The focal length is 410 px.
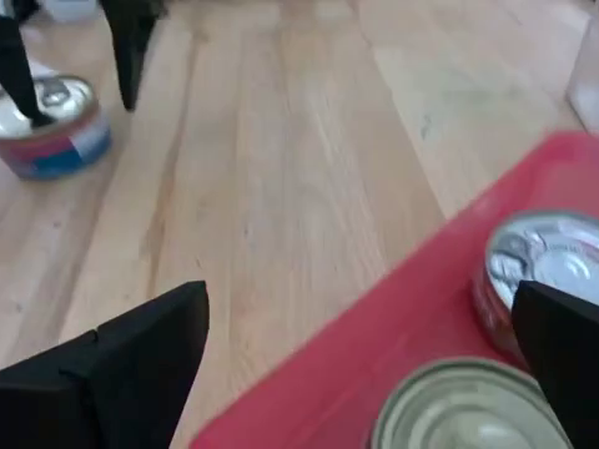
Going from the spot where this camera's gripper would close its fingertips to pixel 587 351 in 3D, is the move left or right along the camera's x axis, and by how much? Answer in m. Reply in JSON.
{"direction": "right", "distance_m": 0.040}

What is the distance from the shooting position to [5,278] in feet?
0.844

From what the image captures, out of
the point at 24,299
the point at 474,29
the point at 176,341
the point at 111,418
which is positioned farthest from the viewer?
the point at 474,29

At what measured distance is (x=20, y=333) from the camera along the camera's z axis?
0.755ft

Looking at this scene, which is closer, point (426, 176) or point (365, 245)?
point (365, 245)

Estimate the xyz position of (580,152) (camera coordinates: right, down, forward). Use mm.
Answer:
(153, -39, 210)

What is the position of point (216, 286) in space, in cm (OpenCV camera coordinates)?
(-4.9, 3.7, 24.2)

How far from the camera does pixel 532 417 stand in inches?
5.45

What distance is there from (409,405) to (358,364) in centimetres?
5.3

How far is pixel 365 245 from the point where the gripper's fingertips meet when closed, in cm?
14.8

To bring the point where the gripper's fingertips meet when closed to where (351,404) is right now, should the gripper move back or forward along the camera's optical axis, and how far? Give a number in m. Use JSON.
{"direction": "forward", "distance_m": 0.081}

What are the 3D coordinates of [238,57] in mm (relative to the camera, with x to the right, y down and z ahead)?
(-64, -178, 436)

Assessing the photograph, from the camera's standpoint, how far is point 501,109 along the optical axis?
1.122 ft

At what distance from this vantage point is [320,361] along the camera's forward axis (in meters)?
0.200

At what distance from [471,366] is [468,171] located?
0.178 meters

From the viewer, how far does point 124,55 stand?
286 millimetres

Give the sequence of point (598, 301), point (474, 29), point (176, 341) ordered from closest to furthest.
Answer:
point (176, 341)
point (598, 301)
point (474, 29)

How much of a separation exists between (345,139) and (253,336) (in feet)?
0.596

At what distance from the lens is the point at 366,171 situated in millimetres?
300

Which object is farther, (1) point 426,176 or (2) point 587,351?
(1) point 426,176

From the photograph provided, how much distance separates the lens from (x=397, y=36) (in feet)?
1.470

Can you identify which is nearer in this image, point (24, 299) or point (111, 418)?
point (111, 418)

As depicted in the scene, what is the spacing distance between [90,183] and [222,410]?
0.208 m

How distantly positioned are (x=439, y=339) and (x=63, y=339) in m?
0.203

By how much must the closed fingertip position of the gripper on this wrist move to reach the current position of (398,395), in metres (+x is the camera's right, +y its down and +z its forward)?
(0.021, 0.046, 0.042)

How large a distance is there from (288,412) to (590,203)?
195mm

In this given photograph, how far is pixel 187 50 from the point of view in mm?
455
